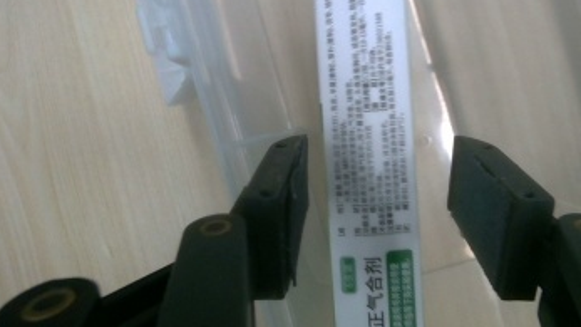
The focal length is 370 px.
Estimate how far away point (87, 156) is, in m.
0.208
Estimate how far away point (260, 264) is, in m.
0.073
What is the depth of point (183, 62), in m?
0.196
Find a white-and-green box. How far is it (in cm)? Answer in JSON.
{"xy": [365, 106], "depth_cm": 10.7}
